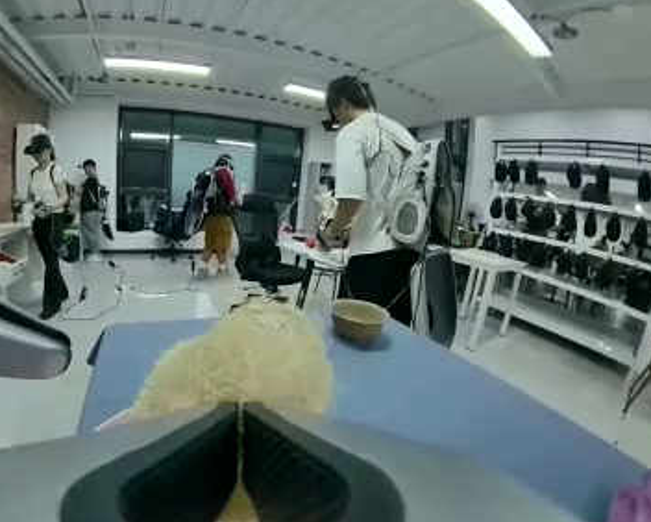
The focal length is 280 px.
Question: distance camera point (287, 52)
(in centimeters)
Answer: Maybe 272.6 cm.

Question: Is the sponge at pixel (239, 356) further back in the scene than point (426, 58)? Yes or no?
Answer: No

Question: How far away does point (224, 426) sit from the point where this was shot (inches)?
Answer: Around 3.4 in.

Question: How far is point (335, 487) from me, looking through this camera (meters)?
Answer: It's roughly 0.065 m from the lens.

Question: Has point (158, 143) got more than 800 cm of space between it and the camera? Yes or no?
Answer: No

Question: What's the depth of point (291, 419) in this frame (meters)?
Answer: Roughly 0.086 m.

